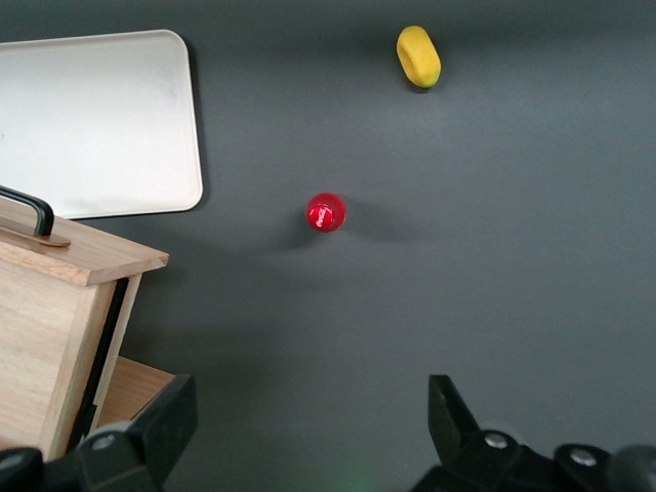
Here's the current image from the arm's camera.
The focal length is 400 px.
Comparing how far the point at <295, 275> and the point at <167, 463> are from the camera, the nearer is the point at <167, 463>.
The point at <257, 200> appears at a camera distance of 62 centimetres.
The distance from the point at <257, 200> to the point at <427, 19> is 37 centimetres.
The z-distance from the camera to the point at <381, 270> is 63 centimetres.
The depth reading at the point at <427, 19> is 59 centimetres.
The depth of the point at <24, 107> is 60 centimetres.
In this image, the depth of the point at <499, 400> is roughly 66 centimetres.
